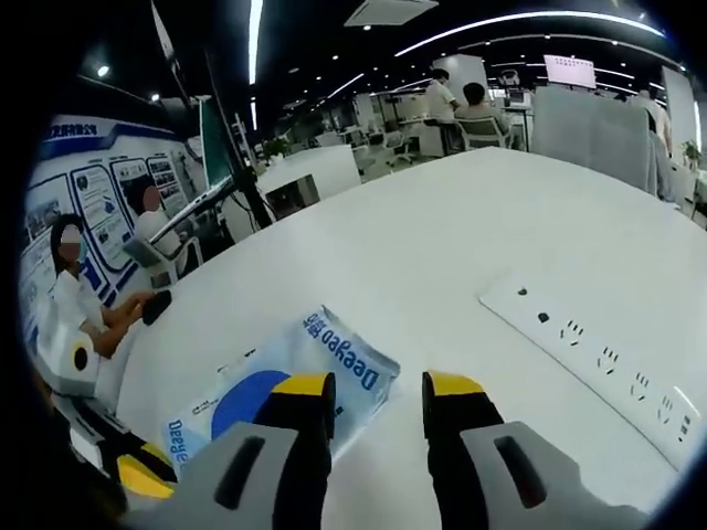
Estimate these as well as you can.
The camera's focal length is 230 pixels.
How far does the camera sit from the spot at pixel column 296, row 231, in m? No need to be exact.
0.44m

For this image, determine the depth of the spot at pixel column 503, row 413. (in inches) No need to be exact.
5in

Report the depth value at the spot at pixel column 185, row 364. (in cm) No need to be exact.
21cm

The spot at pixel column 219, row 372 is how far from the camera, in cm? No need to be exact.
19cm

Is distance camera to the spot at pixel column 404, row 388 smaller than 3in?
no

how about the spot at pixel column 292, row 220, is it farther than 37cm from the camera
yes

